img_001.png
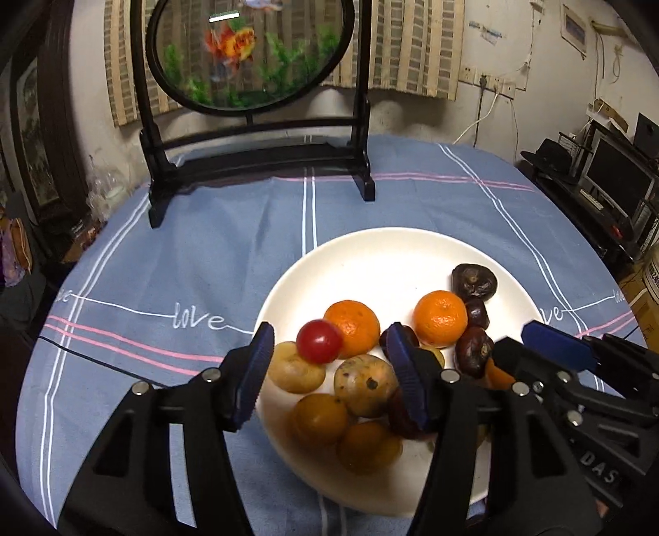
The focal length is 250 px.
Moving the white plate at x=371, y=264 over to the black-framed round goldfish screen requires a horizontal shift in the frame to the left.
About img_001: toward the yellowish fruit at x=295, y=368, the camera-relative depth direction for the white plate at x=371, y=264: closer
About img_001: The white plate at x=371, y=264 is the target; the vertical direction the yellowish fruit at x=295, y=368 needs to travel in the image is up.
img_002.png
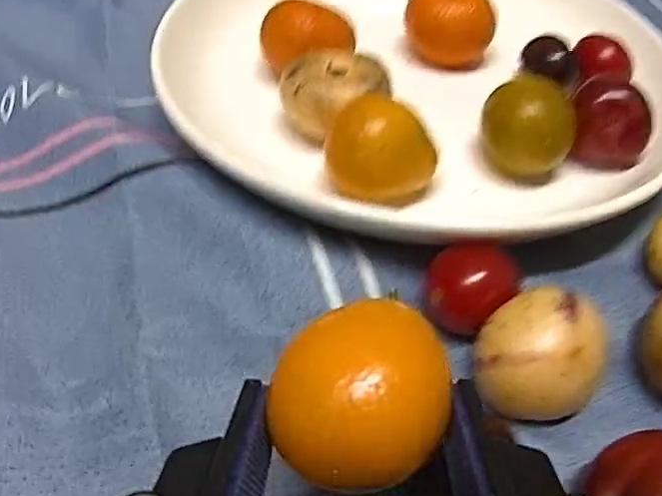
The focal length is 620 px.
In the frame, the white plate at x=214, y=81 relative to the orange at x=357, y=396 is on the left.
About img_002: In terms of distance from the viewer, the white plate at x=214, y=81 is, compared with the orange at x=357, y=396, farther.
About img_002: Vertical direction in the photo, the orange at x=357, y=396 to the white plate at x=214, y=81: up.
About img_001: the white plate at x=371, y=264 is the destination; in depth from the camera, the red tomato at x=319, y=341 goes farther
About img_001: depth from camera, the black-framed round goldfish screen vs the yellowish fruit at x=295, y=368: farther
